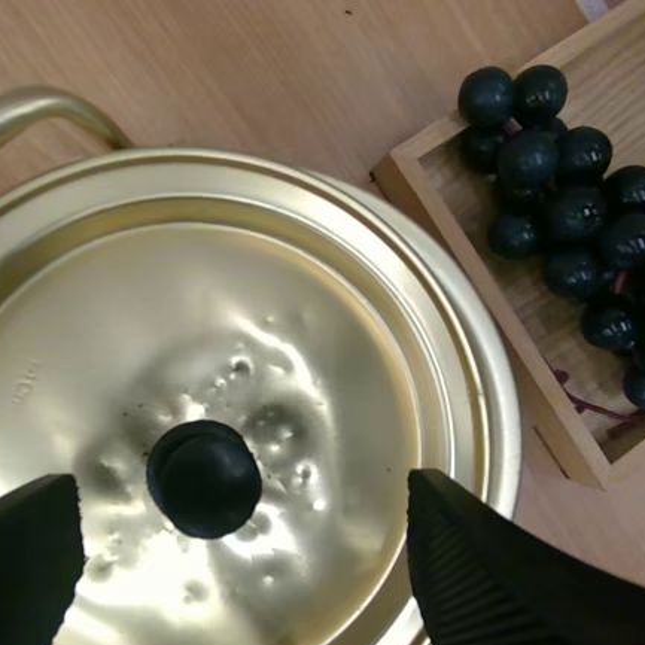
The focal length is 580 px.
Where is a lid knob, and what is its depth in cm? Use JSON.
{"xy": [203, 477], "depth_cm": 13.4}
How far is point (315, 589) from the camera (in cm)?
16.7
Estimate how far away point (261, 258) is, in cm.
16.6
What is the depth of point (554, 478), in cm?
25.9
